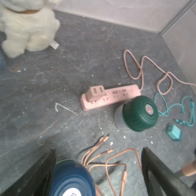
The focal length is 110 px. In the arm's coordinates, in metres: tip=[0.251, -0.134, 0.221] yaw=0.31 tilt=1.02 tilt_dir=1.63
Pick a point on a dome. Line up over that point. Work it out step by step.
Dome: at (71, 180)
Where the gripper would land: (65, 157)
Gap right in the image ≈ -0.003 m
Gap up in the image ≈ -0.028 m
Image right, in the arm's axes = (cos(yaw), sin(yaw)) = (cos(0.31), sin(0.31)) = (0.952, 0.305)
Image up, in the arm's axes = (-sin(yaw), cos(yaw)) = (-0.305, 0.952)
Move = gap right * image right + gap up * image up = -0.003 * (0.952, 0.305) + (-0.028) * (-0.305, 0.952) = (0.006, -0.028) m
Goal = tip + move = (0.251, -0.134) + (0.006, -0.028) = (0.257, -0.162) m
Length of the move = sqrt(0.006^2 + (-0.028)^2) = 0.029 m
Lined up before the move (within 0.02 m)? 0.029 >= 0.02, so no
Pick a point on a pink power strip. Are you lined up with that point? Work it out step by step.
Pink power strip: at (111, 96)
Where the gripper would land: (65, 157)
Gap right in the image ≈ 0.118 m
Gap up in the image ≈ 0.162 m
Image right, in the arm's axes = (cos(yaw), sin(yaw)) = (cos(0.31), sin(0.31)) = (0.952, 0.305)
Image up, in the arm's axes = (-sin(yaw), cos(yaw)) = (-0.305, 0.952)
Move = gap right * image right + gap up * image up = 0.118 * (0.952, 0.305) + 0.162 * (-0.305, 0.952) = (0.063, 0.190) m
Goal = tip + move = (0.251, -0.134) + (0.063, 0.190) = (0.314, 0.056) m
Length of the move = sqrt(0.063^2 + 0.190^2) = 0.200 m
Lined up (within 0.02 m)? 0.200 >= 0.02, so no
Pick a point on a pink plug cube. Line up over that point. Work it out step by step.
Pink plug cube: at (95, 92)
Where the gripper would land: (65, 157)
Gap right in the image ≈ 0.047 m
Gap up in the image ≈ 0.138 m
Image right, in the arm's axes = (cos(yaw), sin(yaw)) = (cos(0.31), sin(0.31)) = (0.952, 0.305)
Image up, in the arm's axes = (-sin(yaw), cos(yaw)) = (-0.305, 0.952)
Move = gap right * image right + gap up * image up = 0.047 * (0.952, 0.305) + 0.138 * (-0.305, 0.952) = (0.003, 0.146) m
Goal = tip + move = (0.251, -0.134) + (0.003, 0.146) = (0.254, 0.012) m
Length of the move = sqrt(0.003^2 + 0.146^2) = 0.146 m
Lined up before the move (within 0.02 m)? 0.146 >= 0.02, so no
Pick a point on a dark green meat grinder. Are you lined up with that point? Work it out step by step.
Dark green meat grinder: at (137, 113)
Where the gripper would land: (65, 157)
Gap right in the image ≈ 0.145 m
Gap up in the image ≈ 0.087 m
Image right, in the arm's axes = (cos(yaw), sin(yaw)) = (cos(0.31), sin(0.31)) = (0.952, 0.305)
Image up, in the arm's axes = (-sin(yaw), cos(yaw)) = (-0.305, 0.952)
Move = gap right * image right + gap up * image up = 0.145 * (0.952, 0.305) + 0.087 * (-0.305, 0.952) = (0.112, 0.127) m
Goal = tip + move = (0.251, -0.134) + (0.112, 0.127) = (0.363, -0.007) m
Length of the move = sqrt(0.112^2 + 0.127^2) = 0.169 m
Lined up (within 0.02 m)? 0.169 >= 0.02, so no
